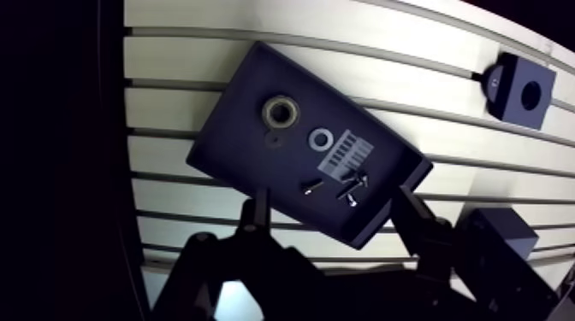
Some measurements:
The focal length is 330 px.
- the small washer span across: 2.3 centimeters
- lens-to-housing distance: 27.4 centimeters
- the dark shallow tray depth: 29.5 centimeters
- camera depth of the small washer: 31.1 centimeters
